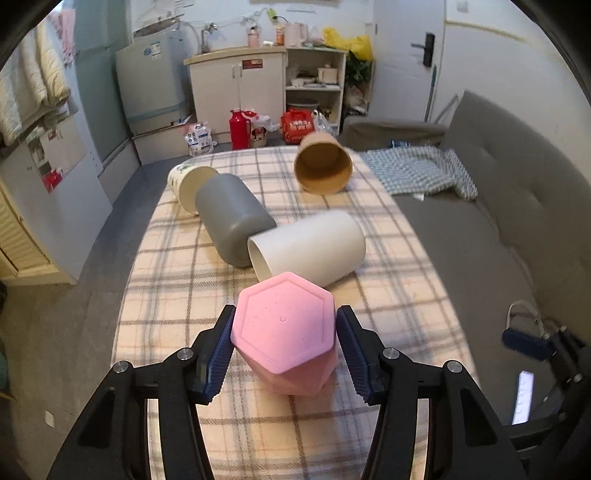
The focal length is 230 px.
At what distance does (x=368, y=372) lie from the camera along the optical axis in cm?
6.8

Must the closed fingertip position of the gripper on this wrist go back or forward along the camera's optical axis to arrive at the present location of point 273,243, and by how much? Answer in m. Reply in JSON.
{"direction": "forward", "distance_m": 0.057}

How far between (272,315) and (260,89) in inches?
70.90

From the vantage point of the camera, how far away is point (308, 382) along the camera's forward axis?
111mm

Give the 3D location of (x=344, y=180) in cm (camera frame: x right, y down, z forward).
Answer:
(8.9, -11.5, 33.6)

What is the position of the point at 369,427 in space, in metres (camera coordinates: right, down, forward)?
(0.071, 0.152, 0.145)

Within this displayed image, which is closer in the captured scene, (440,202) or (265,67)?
(440,202)

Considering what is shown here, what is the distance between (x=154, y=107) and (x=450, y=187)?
1921 mm

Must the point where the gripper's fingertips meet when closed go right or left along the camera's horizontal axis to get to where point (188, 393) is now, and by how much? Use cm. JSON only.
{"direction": "left", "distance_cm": 3.2}

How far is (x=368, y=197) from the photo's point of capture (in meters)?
0.345

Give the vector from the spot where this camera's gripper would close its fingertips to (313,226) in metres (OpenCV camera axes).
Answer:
(0.023, -0.058, 0.072)

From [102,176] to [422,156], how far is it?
71.49 inches

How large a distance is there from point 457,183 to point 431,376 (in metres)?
0.955

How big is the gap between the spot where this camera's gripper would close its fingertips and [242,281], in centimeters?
12.4

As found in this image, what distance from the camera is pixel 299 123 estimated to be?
149.9 centimetres

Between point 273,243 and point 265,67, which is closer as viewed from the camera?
point 273,243

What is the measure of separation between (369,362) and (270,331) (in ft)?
0.153

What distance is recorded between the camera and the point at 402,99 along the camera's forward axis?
1.185 meters

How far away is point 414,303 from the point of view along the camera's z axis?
0.224 m

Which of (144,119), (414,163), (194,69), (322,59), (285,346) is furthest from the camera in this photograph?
(322,59)

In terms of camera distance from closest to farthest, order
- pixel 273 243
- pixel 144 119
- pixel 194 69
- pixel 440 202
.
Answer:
pixel 273 243 → pixel 440 202 → pixel 194 69 → pixel 144 119

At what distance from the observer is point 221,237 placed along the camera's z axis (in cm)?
21.7

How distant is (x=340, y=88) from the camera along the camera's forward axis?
1.479 meters

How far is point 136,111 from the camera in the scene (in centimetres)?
120.5

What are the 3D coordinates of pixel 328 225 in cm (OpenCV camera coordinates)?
(3.7, -2.5, 20.4)

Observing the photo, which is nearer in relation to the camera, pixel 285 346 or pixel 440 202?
pixel 285 346

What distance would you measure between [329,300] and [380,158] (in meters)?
0.886
